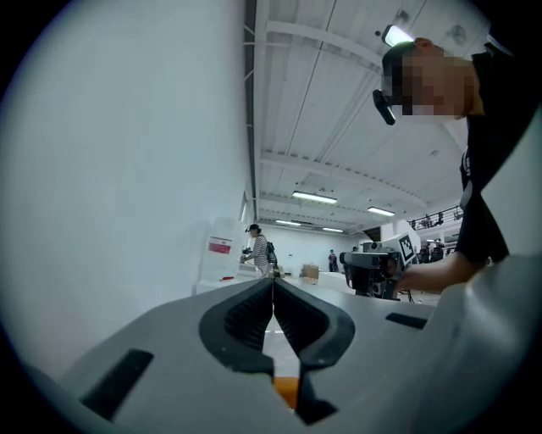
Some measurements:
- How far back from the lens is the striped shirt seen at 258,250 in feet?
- Around 7.9 ft.
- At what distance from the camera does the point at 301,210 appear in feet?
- Around 15.4 ft.
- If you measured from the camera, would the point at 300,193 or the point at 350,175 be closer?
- The point at 350,175.
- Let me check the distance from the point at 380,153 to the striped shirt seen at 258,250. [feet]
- Around 9.4 ft.
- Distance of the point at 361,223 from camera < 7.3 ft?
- No.
